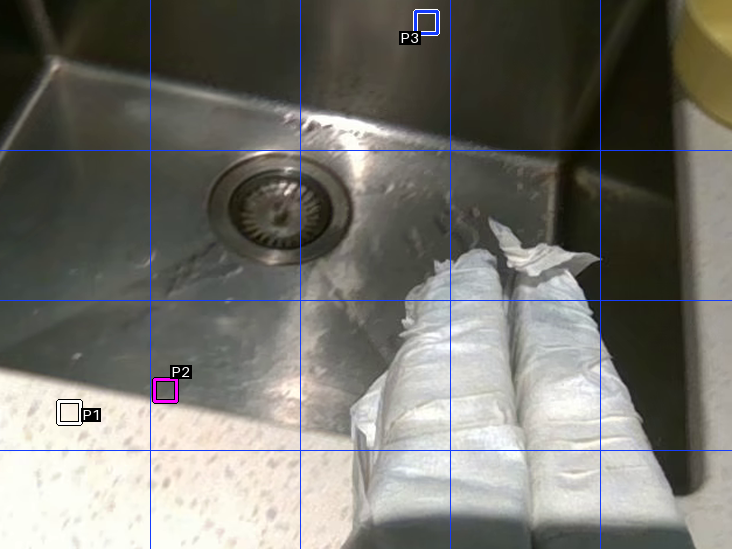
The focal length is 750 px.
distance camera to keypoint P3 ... 61.4 centimeters.
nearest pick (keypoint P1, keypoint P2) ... Keypoint P1.
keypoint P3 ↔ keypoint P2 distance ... 35.0 centimeters.
